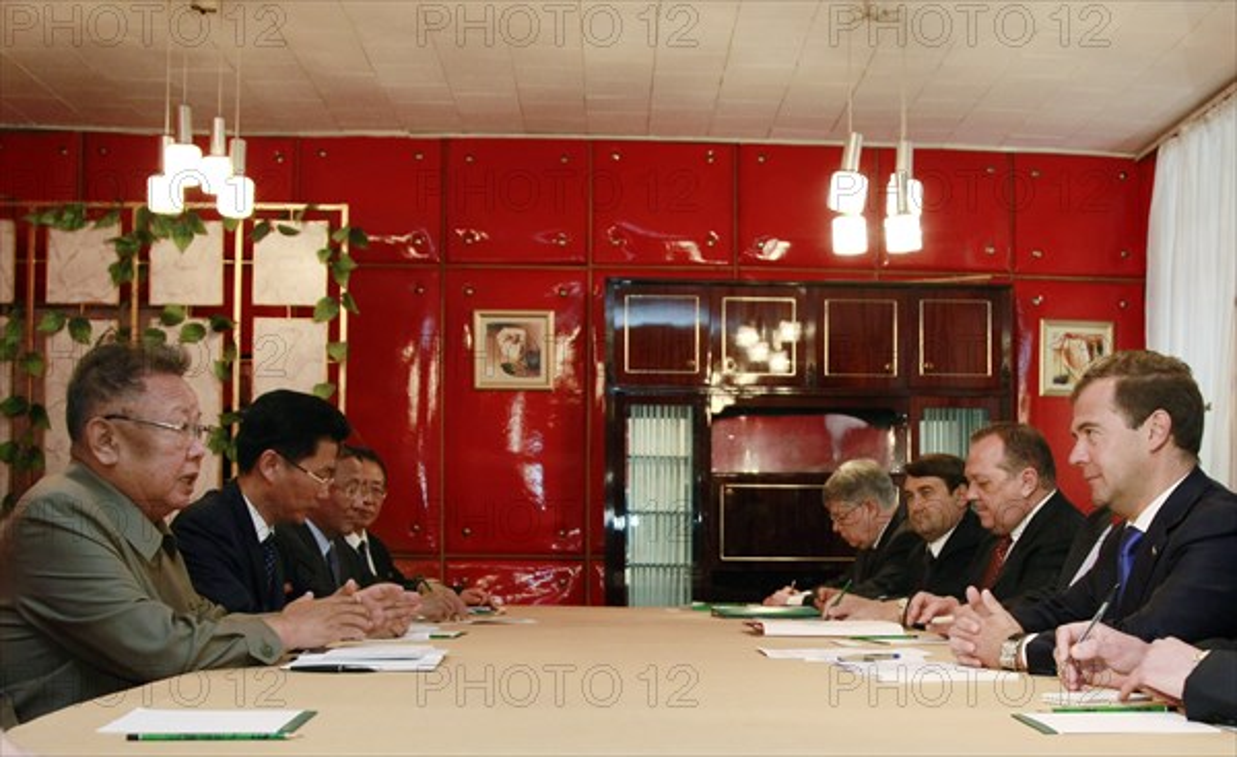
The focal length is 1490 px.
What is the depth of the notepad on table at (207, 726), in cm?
226.6
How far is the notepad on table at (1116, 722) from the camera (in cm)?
232.6
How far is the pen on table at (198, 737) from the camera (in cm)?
214.6
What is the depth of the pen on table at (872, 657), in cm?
344.7
